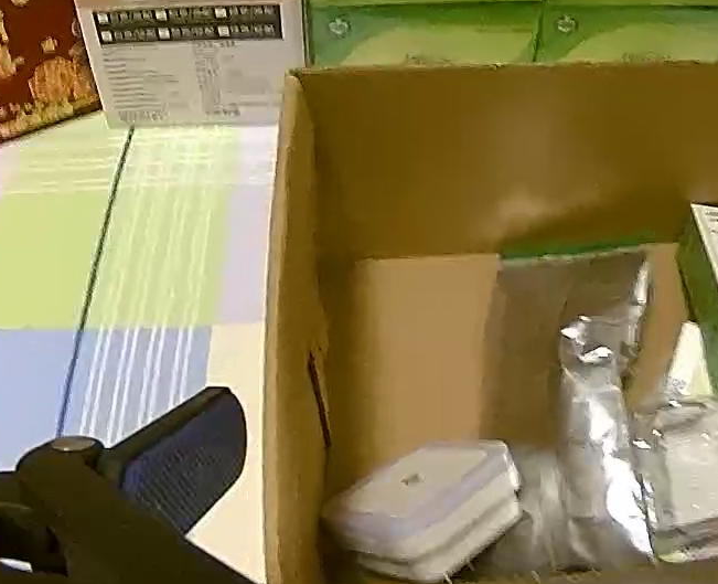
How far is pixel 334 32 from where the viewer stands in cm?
44.7

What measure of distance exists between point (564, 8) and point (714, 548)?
0.30 metres

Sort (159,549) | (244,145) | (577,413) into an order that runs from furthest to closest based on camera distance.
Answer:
(244,145) > (577,413) > (159,549)

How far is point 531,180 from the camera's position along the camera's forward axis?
0.38 metres

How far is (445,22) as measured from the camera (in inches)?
17.37

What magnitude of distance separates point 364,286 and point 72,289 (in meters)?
0.16

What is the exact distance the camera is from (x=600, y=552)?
292 mm

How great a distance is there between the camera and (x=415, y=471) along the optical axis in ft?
1.05

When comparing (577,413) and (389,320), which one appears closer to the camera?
(577,413)

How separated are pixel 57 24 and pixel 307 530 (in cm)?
32.7

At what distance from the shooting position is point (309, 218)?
34.3 cm

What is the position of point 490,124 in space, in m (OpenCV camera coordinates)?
(0.057, -0.074, 0.354)

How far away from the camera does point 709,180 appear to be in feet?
1.27

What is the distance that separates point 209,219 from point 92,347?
0.10 meters

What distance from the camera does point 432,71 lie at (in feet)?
1.08

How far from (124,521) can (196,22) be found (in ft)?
1.30

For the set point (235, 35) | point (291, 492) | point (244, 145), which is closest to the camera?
point (291, 492)

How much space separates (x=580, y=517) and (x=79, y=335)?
0.26m

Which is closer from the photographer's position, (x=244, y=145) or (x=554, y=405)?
(x=554, y=405)

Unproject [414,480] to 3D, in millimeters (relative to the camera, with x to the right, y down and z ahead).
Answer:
(20, 74, 315)

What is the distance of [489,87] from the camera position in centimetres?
33.7

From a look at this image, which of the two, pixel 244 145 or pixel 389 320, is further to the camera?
pixel 244 145

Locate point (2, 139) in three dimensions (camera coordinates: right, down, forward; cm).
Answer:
(-23.3, -9.0, 48.8)
